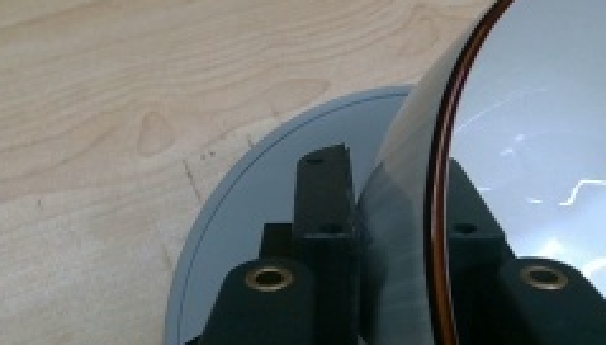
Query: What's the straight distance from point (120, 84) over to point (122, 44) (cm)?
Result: 1.6 centimeters.
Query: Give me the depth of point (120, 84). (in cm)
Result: 18.0 centimeters.
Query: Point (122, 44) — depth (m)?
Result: 0.187 meters.
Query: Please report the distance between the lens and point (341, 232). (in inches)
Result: 3.4 inches.
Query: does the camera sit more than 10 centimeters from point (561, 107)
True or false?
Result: True.
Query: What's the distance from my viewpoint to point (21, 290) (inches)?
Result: 5.9 inches.
